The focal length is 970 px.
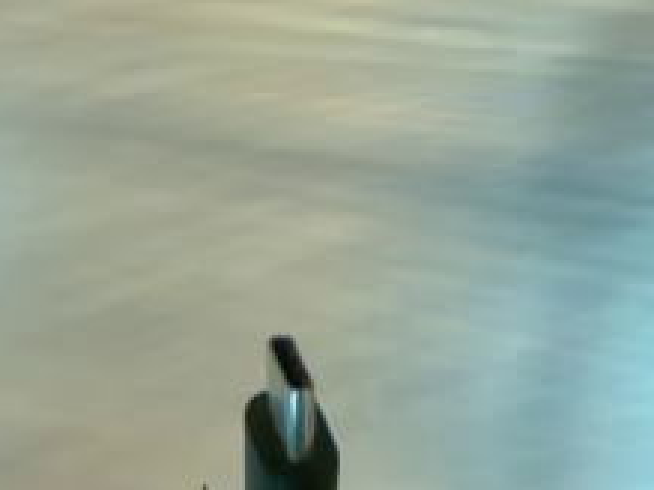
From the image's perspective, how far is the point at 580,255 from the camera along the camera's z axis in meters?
0.145

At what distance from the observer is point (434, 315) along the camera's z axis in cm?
16.4

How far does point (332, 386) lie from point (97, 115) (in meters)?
0.068

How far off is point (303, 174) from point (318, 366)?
0.040 m

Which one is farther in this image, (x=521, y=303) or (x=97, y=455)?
(x=97, y=455)

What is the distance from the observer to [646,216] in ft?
0.449

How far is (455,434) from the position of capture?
17.5 cm

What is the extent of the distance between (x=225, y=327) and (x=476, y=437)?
0.053 metres

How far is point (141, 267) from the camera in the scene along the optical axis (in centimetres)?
19.6

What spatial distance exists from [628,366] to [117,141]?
3.90 inches

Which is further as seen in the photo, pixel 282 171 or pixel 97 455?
pixel 97 455

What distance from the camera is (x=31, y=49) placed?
181 mm

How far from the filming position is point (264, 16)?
152mm

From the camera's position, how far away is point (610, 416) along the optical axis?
15.7 cm

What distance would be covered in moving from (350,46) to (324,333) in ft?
0.186

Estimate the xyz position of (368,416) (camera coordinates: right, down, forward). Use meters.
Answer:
(0.008, 0.033, 0.184)

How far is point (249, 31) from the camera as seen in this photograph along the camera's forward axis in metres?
0.155

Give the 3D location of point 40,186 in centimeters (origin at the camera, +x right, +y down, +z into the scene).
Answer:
(-5.9, -1.2, 19.9)

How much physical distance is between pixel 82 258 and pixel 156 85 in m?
0.051

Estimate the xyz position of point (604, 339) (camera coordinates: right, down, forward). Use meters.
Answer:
(0.043, 0.015, 0.150)
